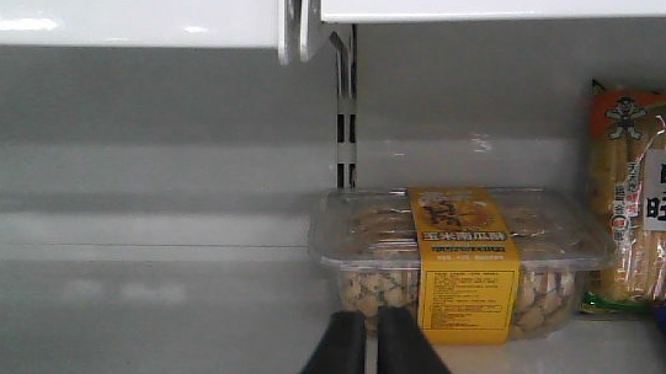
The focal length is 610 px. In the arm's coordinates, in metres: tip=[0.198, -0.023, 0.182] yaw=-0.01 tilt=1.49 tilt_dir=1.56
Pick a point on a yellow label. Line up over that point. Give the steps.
Yellow label: pixel (459, 258)
Going straight down, the gripper lands at: (368, 356)
Offset right in the picture ≈ 0.072 m
Offset up in the picture ≈ 0.294 m
Picture right, in the arm's axes = (cos(yaw), sin(yaw)) = (cos(-0.01), sin(-0.01)) = (1.000, -0.010)
Picture up, in the arm's axes = (-sin(yaw), cos(yaw)) = (0.010, 1.000)
Move = offset right × picture right + offset up × picture up = 0.072 × (1.000, -0.010) + 0.294 × (0.010, 1.000) = (0.075, 0.293) m
Target = tip + move = (0.198, -0.023) + (0.075, 0.293) = (0.273, 0.270) m
Distance to move = √(0.075² + 0.293²) = 0.302 m
Already lined up (within 0.02 m)? 0.302 ≥ 0.02, so no
